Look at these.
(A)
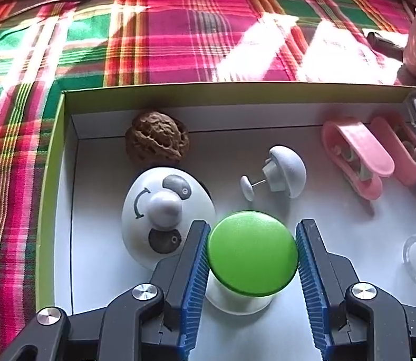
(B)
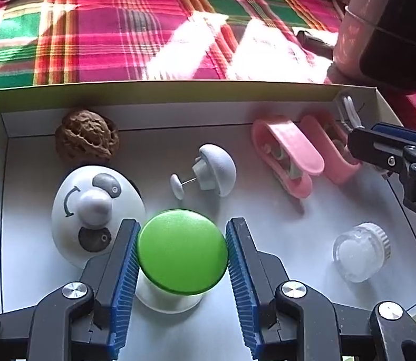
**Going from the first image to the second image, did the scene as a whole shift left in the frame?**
yes

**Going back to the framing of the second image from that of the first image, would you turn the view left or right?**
right

